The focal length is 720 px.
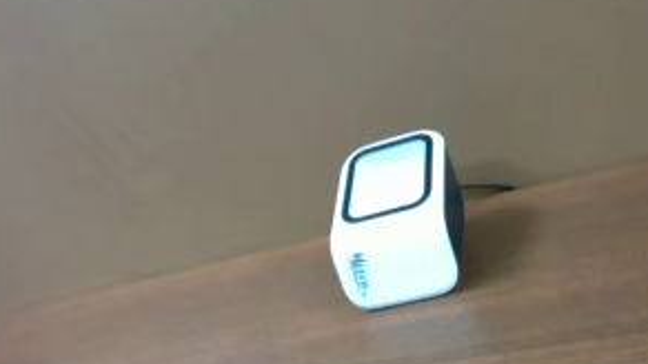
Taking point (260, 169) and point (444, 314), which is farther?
point (260, 169)

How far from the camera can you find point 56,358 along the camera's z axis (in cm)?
70.0

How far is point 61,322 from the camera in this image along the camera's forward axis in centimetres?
78.3

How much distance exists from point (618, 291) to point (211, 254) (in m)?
0.444

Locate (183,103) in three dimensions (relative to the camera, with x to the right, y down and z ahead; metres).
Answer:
(-0.125, -0.071, 0.686)

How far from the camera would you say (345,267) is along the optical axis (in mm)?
524

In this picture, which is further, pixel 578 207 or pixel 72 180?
pixel 72 180

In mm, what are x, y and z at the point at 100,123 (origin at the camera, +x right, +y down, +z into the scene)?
(-208, -55, 724)

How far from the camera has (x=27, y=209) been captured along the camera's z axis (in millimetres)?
802

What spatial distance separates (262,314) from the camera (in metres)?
0.607

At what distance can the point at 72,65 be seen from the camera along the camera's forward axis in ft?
2.314

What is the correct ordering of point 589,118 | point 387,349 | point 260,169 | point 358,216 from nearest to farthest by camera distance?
1. point 387,349
2. point 358,216
3. point 589,118
4. point 260,169

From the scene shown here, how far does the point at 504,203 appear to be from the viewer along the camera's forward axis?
1.990ft

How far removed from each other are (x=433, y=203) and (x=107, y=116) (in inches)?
14.15

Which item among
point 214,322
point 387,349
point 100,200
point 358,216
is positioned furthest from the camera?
point 100,200

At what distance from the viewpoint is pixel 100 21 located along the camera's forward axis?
0.674 m

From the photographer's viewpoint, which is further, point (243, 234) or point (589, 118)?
point (243, 234)

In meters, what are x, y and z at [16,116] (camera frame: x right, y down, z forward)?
(-0.293, -0.062, 0.749)

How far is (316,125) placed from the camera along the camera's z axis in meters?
0.655

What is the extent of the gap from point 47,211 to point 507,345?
1.789ft

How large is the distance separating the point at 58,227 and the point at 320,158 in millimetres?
312

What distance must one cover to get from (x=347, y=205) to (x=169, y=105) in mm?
229

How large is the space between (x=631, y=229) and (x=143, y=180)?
470 mm
